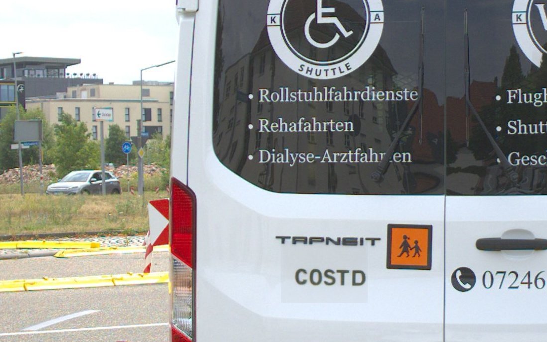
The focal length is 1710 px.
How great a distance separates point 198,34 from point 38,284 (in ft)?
41.1

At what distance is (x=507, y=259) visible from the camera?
17.4 feet

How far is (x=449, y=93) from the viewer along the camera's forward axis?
17.6 ft

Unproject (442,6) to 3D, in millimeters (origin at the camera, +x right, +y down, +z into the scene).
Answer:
(537, -520, 5429)

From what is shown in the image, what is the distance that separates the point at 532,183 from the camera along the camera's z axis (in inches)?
210

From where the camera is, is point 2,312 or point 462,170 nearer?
point 462,170

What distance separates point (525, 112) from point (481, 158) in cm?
20

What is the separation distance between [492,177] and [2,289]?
12.8 metres

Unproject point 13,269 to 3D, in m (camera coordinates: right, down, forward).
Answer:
(-3.20, 1.21, 21.13)

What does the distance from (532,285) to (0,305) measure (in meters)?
11.7

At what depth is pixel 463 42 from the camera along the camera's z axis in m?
5.39

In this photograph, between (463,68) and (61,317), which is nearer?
(463,68)

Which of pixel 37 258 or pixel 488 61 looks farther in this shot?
pixel 37 258

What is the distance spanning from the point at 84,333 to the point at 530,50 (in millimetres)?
9185

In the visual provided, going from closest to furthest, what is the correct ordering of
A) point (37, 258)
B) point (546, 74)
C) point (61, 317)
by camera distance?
point (546, 74) < point (61, 317) < point (37, 258)

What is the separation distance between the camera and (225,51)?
5.69m

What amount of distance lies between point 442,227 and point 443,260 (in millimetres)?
101

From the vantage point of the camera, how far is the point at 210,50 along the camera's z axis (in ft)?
18.5

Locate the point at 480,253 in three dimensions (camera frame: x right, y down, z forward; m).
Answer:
(0.66, 0.26, 5.38)

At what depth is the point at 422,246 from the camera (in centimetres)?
538

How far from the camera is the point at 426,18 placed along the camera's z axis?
18.0ft

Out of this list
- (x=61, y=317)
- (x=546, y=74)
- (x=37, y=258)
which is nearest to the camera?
(x=546, y=74)

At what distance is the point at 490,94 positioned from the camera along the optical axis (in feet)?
17.8
